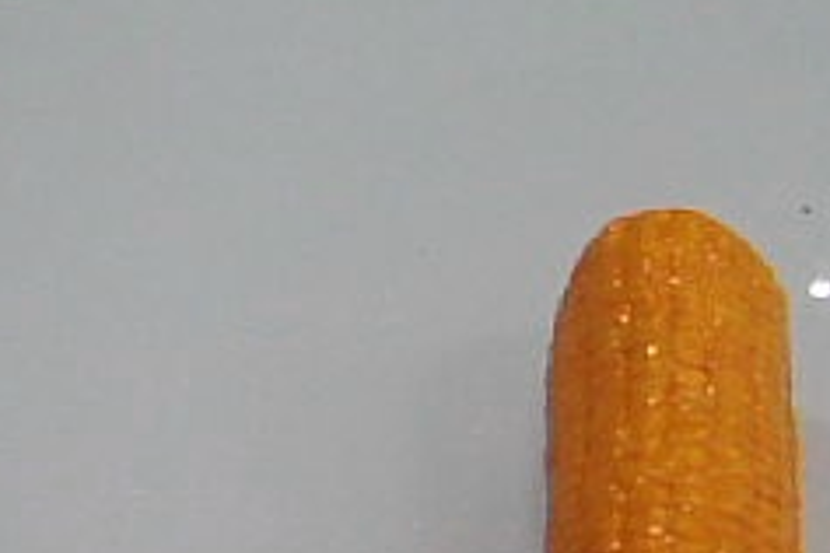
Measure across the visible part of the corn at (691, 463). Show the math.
Physical size ≈ 4.6 cm
Opposite edges: (548, 463), (796, 463)
Size in pixels = 796 − 548 = 248 px
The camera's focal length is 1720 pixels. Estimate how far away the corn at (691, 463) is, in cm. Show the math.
Distance = focal length × physical size / size in pixels = 1720 × 4.6 / 248 = 31.9 cm
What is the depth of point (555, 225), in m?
0.450
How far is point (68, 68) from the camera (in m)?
0.585
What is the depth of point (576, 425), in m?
0.329
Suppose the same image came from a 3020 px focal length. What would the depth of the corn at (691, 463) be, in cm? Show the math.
Distance = focal length × physical size / size in pixels = 3020 × 4.6 / 248 = 56.0 cm
